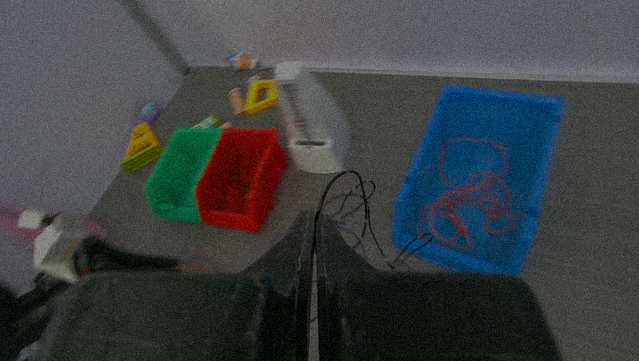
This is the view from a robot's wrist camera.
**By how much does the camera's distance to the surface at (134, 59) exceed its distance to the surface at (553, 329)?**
roughly 45.5 centimetres

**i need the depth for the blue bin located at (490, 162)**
roughly 51.2 centimetres

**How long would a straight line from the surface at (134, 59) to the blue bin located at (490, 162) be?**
roughly 86.8 centimetres

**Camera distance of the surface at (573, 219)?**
roughly 43.7 centimetres

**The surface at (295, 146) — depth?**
roughly 56.9 centimetres

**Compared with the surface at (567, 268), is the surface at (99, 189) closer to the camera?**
no

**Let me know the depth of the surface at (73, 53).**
roughly 71.8 centimetres

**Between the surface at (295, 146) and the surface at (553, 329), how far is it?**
roughly 44.1 centimetres

